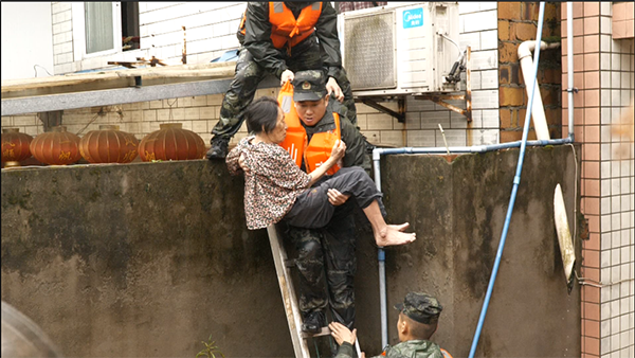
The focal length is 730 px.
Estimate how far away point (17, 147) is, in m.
5.676
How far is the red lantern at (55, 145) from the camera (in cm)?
541.4
